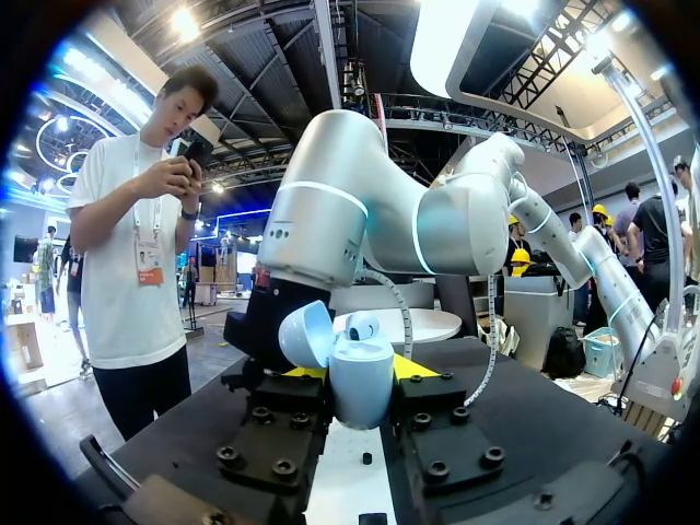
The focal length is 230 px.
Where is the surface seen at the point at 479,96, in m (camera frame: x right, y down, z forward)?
(1.435, -2.063, 1.925)

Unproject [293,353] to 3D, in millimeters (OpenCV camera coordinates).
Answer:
(-31, 39, 97)

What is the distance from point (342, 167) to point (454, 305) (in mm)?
1129

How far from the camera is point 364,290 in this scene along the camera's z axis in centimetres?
142.5

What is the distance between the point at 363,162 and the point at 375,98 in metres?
3.214

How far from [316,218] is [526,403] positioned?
0.400 m

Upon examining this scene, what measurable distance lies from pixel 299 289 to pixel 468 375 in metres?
0.399

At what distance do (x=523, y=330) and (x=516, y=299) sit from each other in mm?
305

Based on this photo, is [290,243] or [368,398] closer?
[368,398]

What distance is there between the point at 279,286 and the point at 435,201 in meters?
0.178

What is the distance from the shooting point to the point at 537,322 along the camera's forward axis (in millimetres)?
1486

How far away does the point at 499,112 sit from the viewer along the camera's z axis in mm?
2058

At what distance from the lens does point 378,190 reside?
22.3 centimetres

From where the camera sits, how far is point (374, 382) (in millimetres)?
92

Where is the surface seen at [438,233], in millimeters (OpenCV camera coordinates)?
(80, -35, 227)

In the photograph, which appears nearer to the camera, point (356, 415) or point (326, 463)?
point (356, 415)

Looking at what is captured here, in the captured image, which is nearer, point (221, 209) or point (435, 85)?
point (435, 85)

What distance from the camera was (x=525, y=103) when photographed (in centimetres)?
228.0

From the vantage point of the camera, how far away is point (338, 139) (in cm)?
19.7

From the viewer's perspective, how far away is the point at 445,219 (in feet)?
0.723

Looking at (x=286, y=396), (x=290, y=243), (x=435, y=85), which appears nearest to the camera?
(x=286, y=396)

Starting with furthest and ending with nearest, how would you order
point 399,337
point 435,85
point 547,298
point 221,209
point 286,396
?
1. point 221,209
2. point 435,85
3. point 547,298
4. point 399,337
5. point 286,396

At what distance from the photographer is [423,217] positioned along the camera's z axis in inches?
9.25
